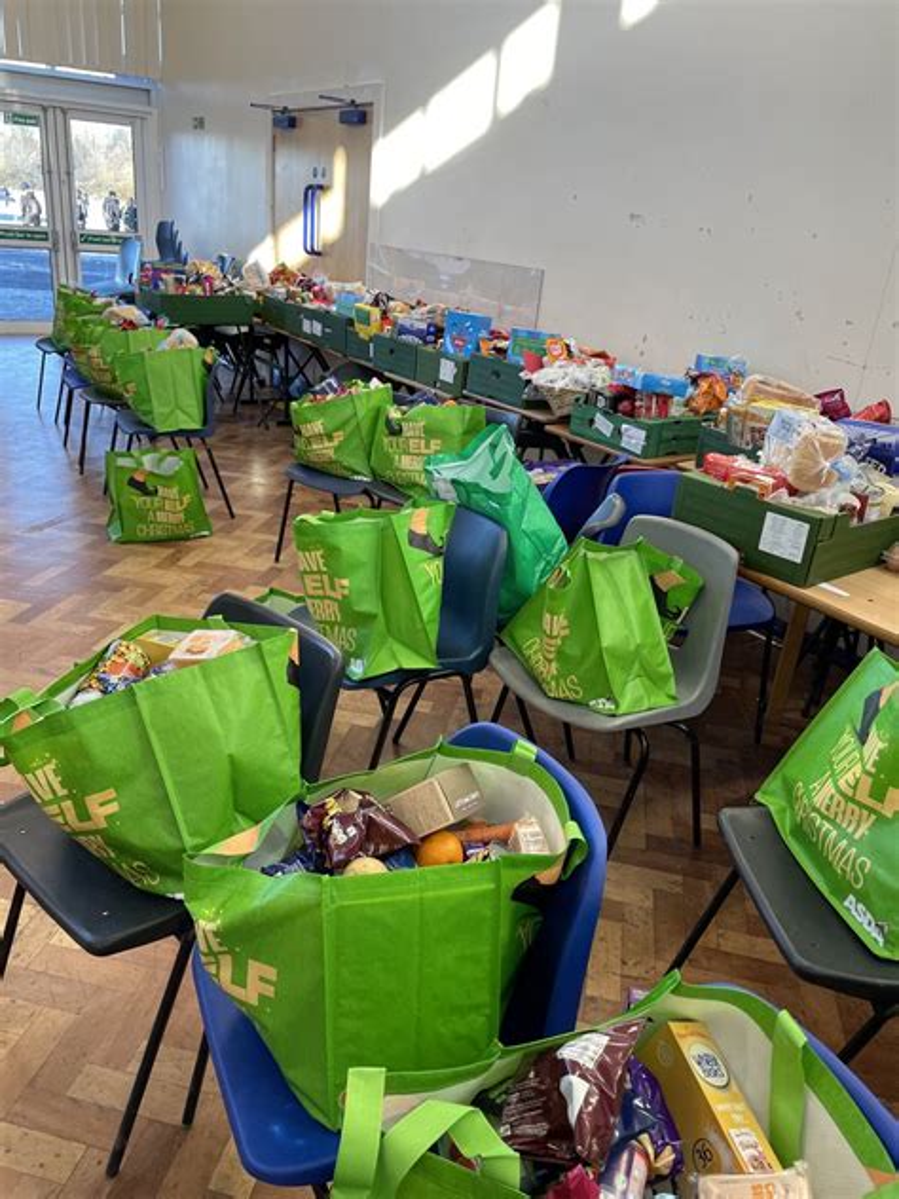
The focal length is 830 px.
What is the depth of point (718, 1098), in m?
0.857
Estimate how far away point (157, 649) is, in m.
1.412
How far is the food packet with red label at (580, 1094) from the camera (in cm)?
80.4
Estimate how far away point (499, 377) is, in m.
3.893
